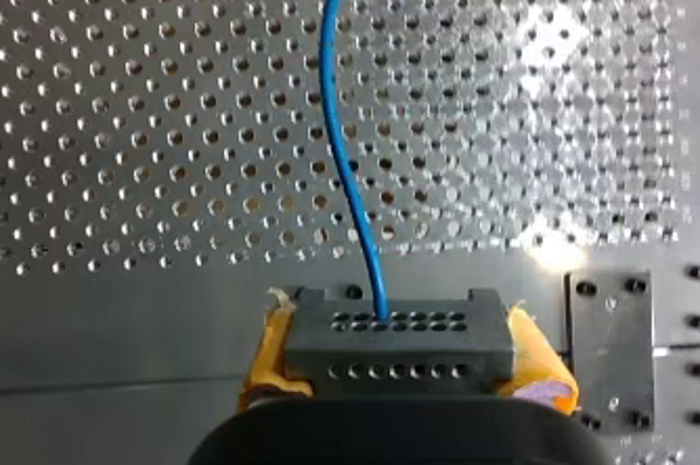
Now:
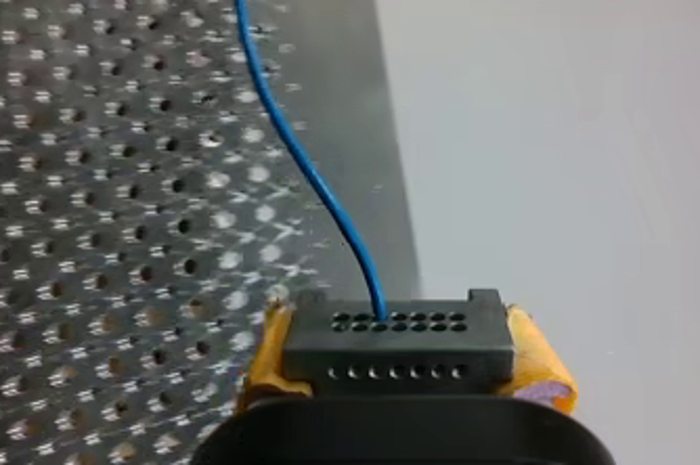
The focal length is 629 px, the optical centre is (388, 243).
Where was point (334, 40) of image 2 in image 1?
out of view
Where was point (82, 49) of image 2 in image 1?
out of view
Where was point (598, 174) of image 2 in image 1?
out of view
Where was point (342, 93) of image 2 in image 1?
out of view
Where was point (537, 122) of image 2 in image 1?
out of view
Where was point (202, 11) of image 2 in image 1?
out of view
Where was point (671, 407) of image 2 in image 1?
out of view
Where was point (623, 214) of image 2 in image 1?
out of view
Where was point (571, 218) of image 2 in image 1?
out of view
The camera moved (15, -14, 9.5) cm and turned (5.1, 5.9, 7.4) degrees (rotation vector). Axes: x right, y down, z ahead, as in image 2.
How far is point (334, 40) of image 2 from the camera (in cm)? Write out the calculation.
Match in image 1: out of view, so can't triangulate
Depth ≈ 32.2 cm
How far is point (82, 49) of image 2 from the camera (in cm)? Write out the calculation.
Match in image 1: out of view, so can't triangulate
Depth ≈ 30.2 cm
